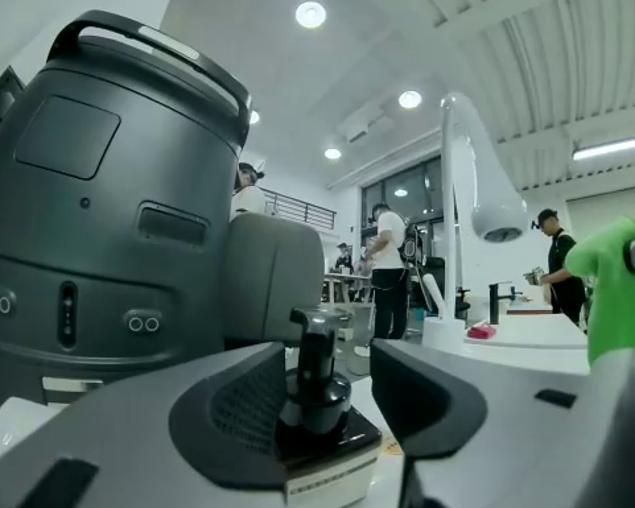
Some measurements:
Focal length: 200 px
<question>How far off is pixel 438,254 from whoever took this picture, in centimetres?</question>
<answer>466.1 centimetres.</answer>
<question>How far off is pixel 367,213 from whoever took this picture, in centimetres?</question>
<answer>646.8 centimetres.</answer>
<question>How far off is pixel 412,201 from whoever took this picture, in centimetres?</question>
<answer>524.7 centimetres.</answer>
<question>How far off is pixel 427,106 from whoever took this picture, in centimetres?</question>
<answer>364.9 centimetres.</answer>
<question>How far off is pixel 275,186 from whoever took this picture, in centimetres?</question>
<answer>588.5 centimetres.</answer>
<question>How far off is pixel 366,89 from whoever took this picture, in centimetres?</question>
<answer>358.4 centimetres.</answer>
